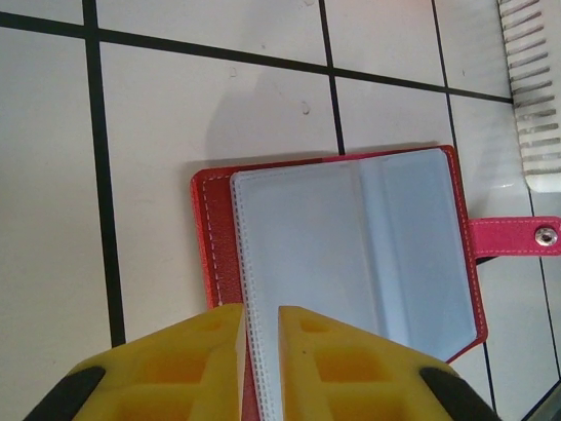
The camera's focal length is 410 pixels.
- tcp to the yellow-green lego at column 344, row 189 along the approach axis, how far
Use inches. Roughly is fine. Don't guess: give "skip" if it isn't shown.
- skip
- Estimate the camera's range to the card holder at column 359, row 236. Use inches. Roughly is fine. Don't guess: give "skip" if it isn't shown.
- ~6in
